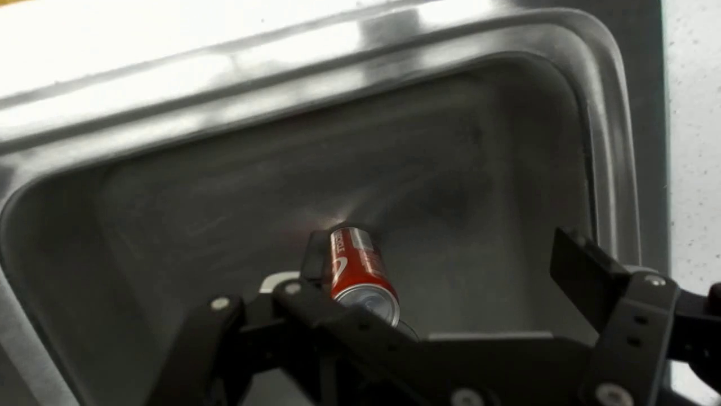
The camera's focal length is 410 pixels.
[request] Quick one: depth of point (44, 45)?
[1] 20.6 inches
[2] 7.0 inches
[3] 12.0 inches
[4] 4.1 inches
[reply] 3
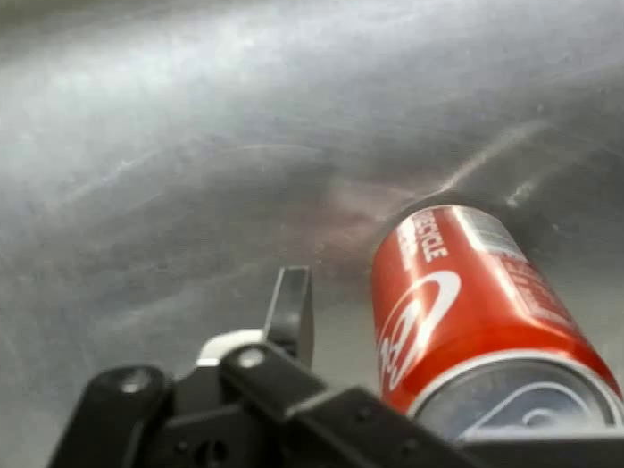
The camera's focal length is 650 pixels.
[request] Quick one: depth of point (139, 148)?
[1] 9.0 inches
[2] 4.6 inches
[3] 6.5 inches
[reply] 1
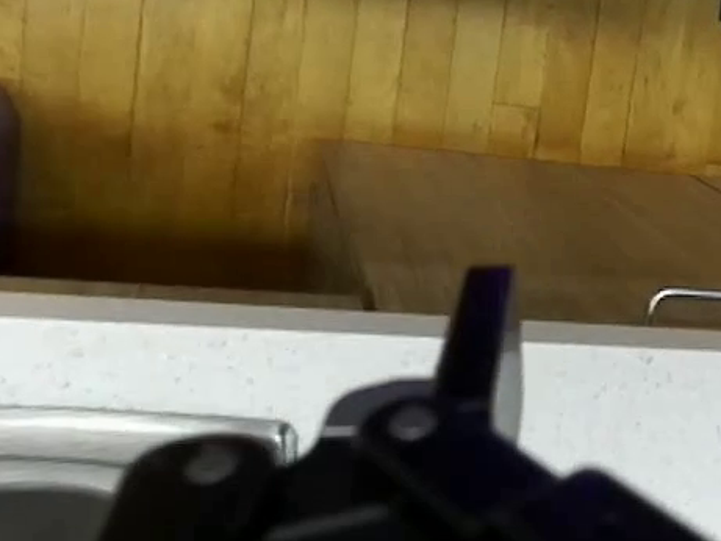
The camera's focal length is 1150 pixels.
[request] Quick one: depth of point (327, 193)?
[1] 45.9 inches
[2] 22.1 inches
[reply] 1
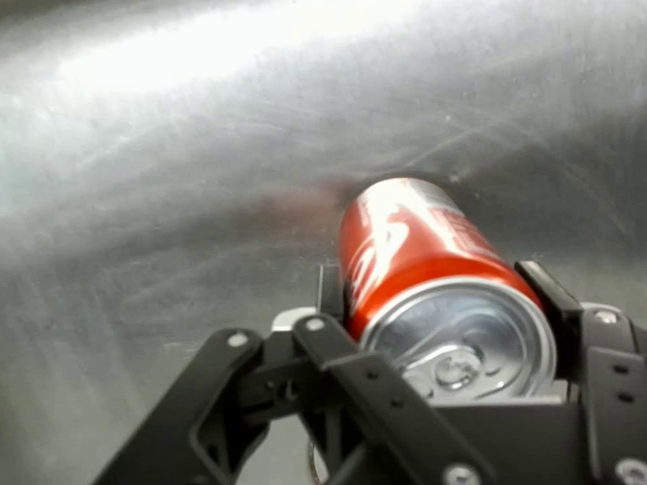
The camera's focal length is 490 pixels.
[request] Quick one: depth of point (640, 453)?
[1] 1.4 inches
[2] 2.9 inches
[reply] 2
